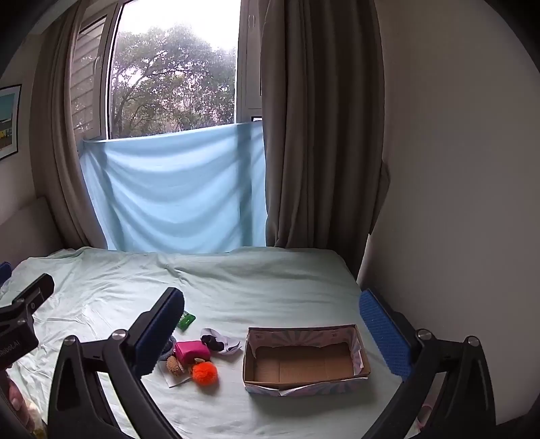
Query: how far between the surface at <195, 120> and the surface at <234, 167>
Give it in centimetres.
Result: ~35.2 centimetres
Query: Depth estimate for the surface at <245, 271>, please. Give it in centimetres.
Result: ~86.0 centimetres
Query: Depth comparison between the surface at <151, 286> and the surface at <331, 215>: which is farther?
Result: the surface at <331, 215>
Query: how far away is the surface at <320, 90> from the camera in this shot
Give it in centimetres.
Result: ~72.3 centimetres
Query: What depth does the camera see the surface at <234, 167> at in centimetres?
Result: ~104.7 centimetres
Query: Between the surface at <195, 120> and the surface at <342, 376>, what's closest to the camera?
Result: the surface at <342, 376>
